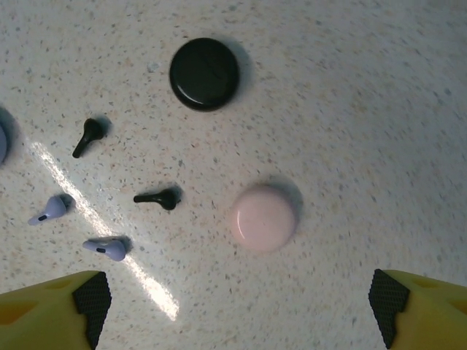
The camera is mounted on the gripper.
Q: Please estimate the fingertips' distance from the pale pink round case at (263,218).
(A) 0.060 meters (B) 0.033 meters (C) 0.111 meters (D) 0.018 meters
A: C
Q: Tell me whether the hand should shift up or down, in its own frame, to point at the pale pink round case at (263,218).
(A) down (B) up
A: A
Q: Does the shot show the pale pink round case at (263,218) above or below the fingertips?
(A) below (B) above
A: B
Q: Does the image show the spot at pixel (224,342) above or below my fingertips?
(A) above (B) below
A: B
